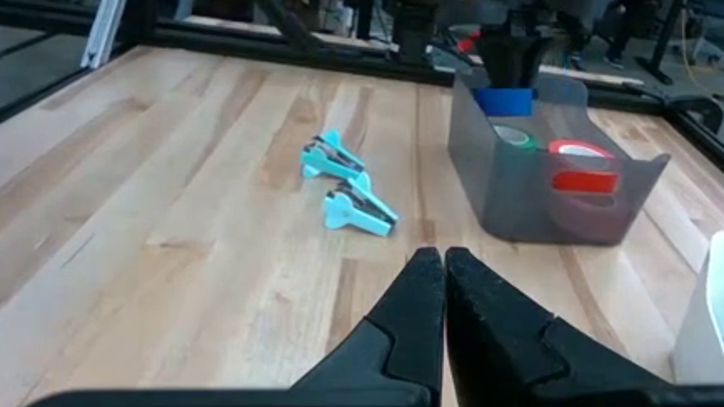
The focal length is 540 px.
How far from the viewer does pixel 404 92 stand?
686mm

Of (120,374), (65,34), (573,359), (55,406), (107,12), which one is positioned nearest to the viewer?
(55,406)

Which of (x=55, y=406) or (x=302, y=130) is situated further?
(x=302, y=130)

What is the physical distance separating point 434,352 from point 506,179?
1.121ft

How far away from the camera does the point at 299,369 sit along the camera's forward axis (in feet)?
0.955

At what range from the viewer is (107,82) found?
61.3 cm

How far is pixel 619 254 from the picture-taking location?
16.26 inches

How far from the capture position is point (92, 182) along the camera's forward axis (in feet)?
1.417

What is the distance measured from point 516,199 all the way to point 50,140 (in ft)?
1.287

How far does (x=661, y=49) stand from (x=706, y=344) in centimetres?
373.2

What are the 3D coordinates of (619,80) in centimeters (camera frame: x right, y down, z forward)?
(38.8, -18.4, 78.4)

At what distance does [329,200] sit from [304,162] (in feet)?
0.240

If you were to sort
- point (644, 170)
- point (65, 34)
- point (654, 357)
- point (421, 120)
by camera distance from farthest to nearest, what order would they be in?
point (65, 34) > point (421, 120) > point (644, 170) > point (654, 357)

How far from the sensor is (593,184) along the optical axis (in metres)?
0.386

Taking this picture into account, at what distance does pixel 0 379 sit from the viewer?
27.1 centimetres

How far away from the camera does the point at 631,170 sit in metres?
0.385

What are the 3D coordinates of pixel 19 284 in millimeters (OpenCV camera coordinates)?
(-196, 46, 327)

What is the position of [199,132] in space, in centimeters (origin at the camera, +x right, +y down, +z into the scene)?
(-15.2, -6.7, 52.4)

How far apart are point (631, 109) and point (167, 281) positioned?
25.26 inches

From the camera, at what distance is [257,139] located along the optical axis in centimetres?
52.6

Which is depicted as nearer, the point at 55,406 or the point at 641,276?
the point at 55,406

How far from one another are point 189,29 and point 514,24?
18.95 inches

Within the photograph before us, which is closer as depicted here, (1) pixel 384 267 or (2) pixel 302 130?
(1) pixel 384 267
